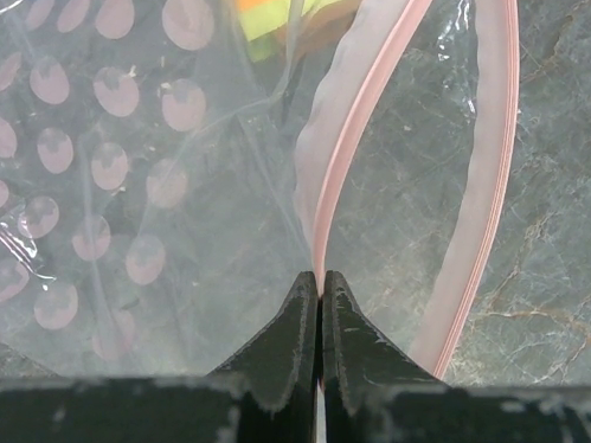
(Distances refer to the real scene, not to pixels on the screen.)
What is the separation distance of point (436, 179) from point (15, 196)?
0.266m

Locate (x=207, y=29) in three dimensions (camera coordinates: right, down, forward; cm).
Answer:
(-5.6, -12.3, 33.1)

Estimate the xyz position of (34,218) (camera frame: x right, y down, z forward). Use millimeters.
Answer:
(-160, -2, 325)

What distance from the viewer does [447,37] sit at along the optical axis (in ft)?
1.131

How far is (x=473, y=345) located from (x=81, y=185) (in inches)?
10.48

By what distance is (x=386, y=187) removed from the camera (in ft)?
1.086

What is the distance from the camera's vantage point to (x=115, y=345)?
0.319m

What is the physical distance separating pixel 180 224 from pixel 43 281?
0.089 meters

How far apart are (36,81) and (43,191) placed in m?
0.070

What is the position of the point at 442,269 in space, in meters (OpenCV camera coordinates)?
(0.093, 0.030, 0.319)

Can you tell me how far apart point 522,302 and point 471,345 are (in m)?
0.044

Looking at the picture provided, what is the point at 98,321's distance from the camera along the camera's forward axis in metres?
0.320

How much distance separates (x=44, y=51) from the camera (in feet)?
1.091

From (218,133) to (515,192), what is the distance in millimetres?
199

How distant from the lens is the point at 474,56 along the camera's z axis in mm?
341

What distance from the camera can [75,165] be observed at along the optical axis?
0.327 meters

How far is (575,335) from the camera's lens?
12.61 inches

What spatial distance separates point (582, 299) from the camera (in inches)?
12.74
